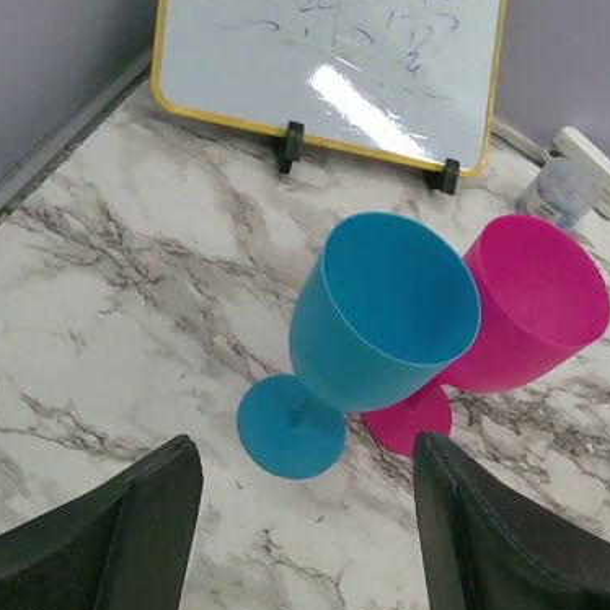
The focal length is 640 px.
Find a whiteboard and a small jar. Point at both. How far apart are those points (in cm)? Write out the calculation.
Whiteboard: pixel (372, 56), depth: about 53.5 cm
Small jar: pixel (565, 188), depth: about 58.0 cm
Difference in the image plane: about 20.3 cm
Depth difference = 58.0 - 53.5 = 4.5 cm
Straight-line distance = sqrt(difference in the image plane^2 + depth difference^2) = sqrt(20.3^2 + 4.5^2) = 20.8 cm
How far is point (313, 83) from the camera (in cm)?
51.9
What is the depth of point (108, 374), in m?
0.40
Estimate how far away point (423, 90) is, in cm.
55.4
